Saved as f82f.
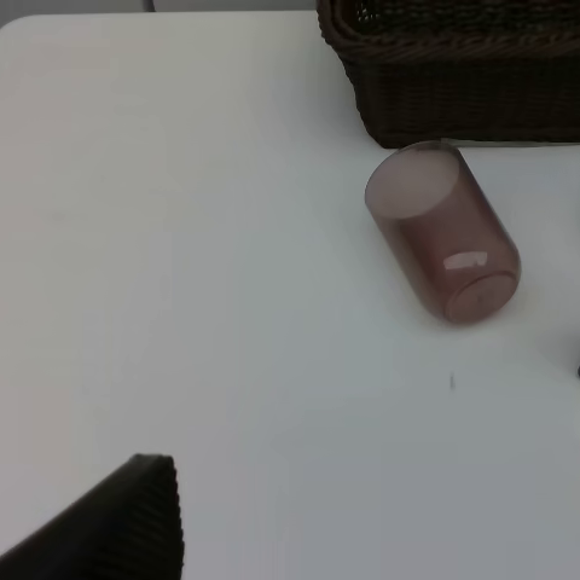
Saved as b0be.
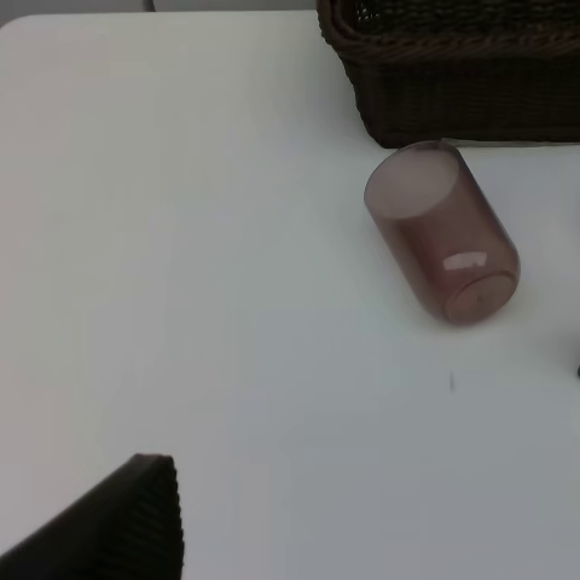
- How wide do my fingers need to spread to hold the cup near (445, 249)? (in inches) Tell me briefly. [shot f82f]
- Around 2.2 inches, I'd say.
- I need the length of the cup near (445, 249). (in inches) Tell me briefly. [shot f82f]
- About 4.4 inches.
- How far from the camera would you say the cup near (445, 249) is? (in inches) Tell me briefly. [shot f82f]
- Looks like 15.9 inches.
